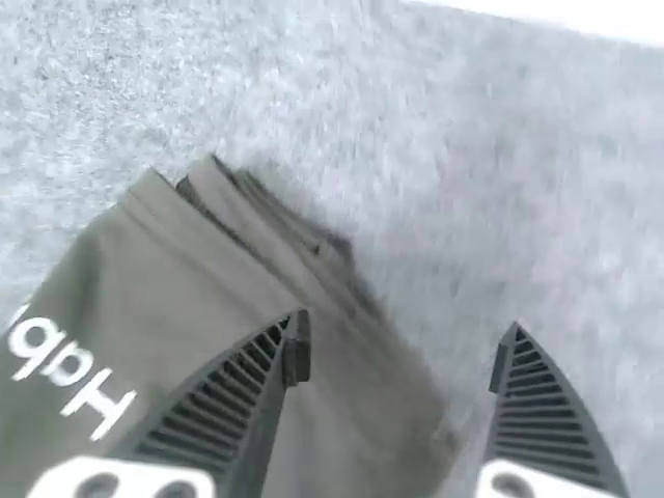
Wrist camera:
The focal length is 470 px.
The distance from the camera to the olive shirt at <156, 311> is 19 cm.
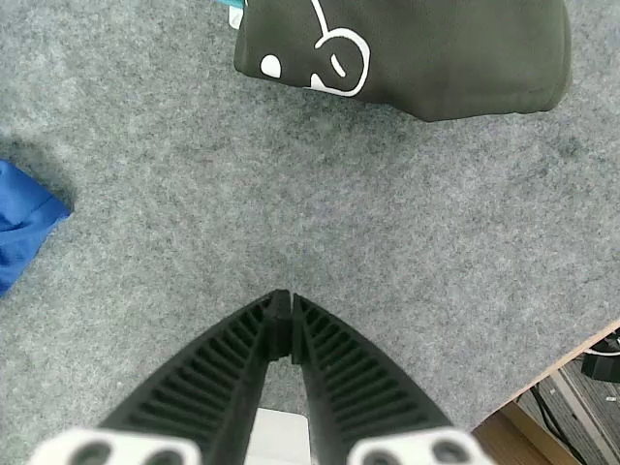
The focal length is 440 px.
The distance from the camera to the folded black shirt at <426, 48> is 19 cm.
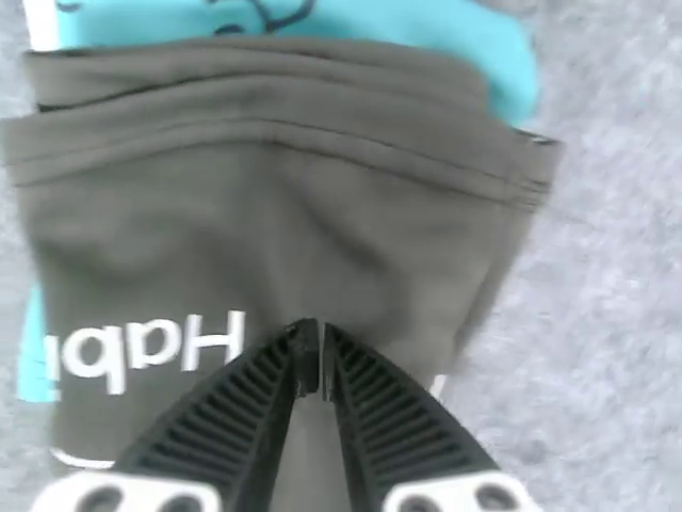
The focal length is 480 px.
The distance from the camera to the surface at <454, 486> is 7 cm.
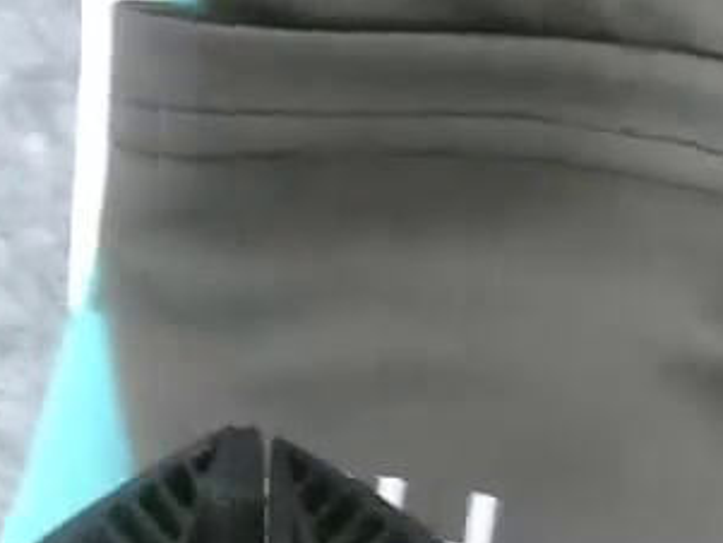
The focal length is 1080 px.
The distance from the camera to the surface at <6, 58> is 19 cm.
